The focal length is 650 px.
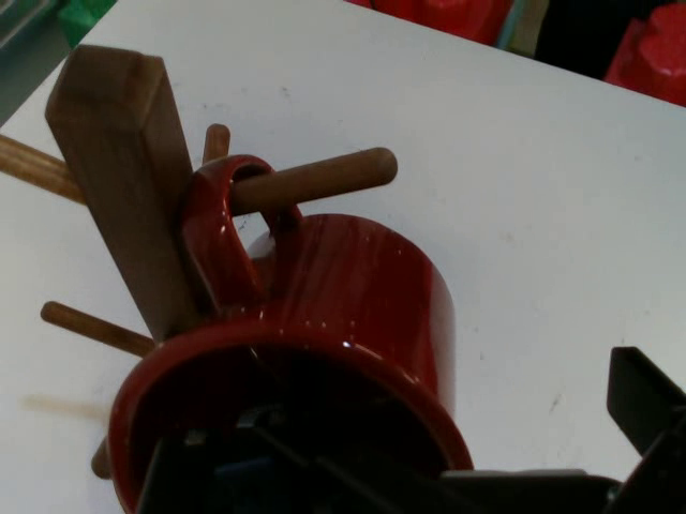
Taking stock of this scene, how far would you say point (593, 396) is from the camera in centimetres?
44.0

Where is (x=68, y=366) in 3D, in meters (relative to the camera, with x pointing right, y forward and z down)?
(-0.184, 0.436, 0.074)

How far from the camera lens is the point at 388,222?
50.7cm

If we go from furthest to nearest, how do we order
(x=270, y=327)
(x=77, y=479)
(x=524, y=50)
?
(x=524, y=50) → (x=77, y=479) → (x=270, y=327)

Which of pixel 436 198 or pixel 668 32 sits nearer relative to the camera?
pixel 436 198

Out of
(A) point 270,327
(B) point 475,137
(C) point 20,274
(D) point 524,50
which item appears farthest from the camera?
(D) point 524,50

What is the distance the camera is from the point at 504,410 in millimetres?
433

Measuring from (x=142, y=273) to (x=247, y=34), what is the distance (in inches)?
18.01

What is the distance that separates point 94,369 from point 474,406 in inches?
10.00

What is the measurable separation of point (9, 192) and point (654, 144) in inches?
20.76

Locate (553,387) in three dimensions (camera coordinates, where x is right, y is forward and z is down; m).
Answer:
(0.142, 0.443, 0.089)

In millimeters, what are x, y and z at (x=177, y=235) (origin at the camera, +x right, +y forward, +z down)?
(-46, 179, -6)

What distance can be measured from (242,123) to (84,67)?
0.407 m

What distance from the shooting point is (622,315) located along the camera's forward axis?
1.553 feet

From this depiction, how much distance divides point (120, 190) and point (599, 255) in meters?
0.421

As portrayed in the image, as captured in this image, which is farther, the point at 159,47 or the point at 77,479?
the point at 159,47

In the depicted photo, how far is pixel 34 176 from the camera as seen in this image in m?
0.175

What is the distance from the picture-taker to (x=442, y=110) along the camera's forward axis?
1.860 ft

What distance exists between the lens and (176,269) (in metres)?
0.189

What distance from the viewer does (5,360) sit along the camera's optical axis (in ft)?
1.432

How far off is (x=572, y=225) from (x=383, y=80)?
208mm

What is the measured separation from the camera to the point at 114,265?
0.477 m

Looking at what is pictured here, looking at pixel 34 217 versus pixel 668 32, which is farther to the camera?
pixel 668 32
